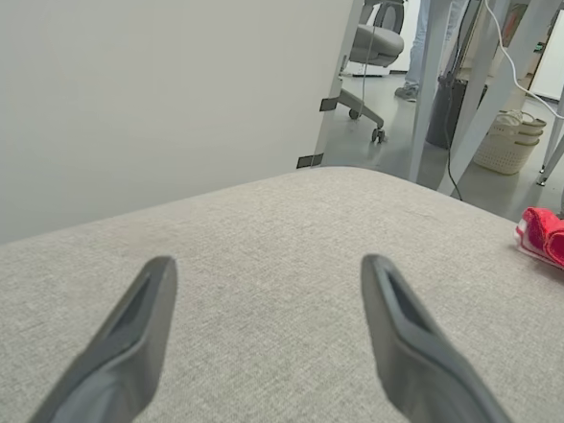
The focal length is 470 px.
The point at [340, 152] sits 81.0 in from the camera.
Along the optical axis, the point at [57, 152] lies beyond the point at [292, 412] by 11.5 in.
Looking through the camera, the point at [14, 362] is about 6.9 in away.
